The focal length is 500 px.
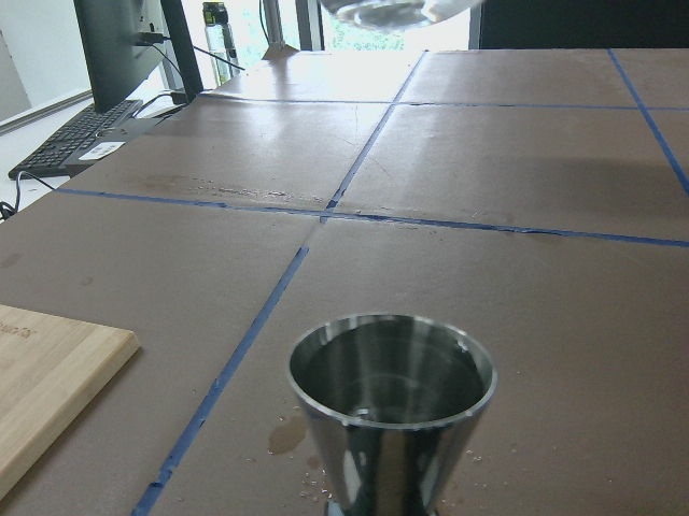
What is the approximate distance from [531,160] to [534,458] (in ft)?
1.485

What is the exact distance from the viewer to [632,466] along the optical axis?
301 millimetres

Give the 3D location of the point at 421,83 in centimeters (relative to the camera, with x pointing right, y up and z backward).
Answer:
(15.1, 35.1, -98.7)

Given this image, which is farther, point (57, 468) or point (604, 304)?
point (604, 304)

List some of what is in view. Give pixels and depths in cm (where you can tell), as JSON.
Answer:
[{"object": "taped brown worktop", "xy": [560, 183], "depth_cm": 60.1}, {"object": "steel jigger", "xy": [391, 414]}, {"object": "wooden board", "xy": [43, 376], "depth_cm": 37.4}, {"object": "glass tumbler", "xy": [393, 12]}]

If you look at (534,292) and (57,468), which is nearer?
(57,468)

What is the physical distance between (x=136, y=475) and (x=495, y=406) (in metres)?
0.242

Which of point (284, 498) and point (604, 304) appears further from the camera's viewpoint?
point (604, 304)

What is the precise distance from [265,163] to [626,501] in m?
0.581

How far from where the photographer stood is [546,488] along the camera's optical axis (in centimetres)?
29.4

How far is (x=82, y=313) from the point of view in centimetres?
46.3

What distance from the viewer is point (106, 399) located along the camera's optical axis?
375 mm

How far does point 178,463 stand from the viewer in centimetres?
32.6

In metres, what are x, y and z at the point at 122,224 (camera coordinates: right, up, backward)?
(-0.266, 0.044, -0.598)

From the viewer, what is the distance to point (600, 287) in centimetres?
43.9

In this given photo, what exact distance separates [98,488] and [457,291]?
12.26 inches

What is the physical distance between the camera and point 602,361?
0.370 metres

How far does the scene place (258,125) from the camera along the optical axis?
0.854 meters
